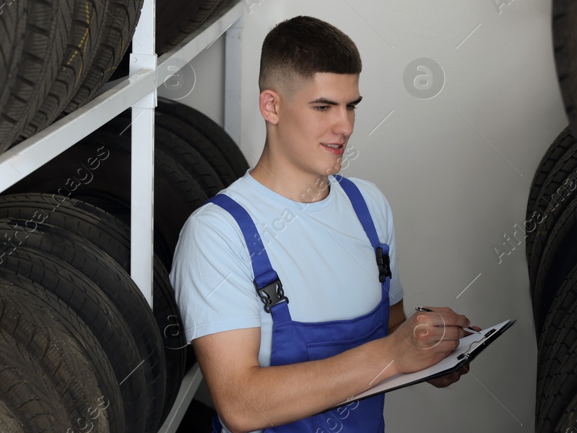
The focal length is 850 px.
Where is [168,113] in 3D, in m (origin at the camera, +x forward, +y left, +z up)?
(2.55, 0.36, 0.31)

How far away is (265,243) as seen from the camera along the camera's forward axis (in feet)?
5.88

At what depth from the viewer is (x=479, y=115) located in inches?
109

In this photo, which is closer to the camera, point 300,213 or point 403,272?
point 300,213

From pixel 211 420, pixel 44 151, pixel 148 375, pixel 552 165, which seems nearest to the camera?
pixel 44 151

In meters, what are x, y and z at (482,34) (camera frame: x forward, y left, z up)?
(2.74, -0.63, 0.59)

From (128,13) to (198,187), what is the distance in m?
0.87

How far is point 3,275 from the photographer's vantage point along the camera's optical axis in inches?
49.1

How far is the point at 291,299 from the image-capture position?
178cm

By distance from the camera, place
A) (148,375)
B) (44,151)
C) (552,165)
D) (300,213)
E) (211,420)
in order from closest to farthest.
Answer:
1. (44,151)
2. (148,375)
3. (300,213)
4. (552,165)
5. (211,420)

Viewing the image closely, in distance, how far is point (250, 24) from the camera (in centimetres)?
283

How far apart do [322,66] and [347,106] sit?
0.35 ft

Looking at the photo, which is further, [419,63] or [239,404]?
[419,63]

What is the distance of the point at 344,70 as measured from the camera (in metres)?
1.87

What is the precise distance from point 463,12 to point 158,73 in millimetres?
1324

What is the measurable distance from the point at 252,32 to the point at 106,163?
106 centimetres

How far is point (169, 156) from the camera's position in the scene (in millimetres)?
2268

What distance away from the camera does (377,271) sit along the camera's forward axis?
1.93 meters

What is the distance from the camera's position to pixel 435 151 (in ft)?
9.24

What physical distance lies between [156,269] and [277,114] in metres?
0.43

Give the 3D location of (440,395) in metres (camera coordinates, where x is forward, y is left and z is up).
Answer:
(2.86, -0.51, -0.60)

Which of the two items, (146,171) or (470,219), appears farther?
(470,219)

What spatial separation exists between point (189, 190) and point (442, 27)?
110 centimetres
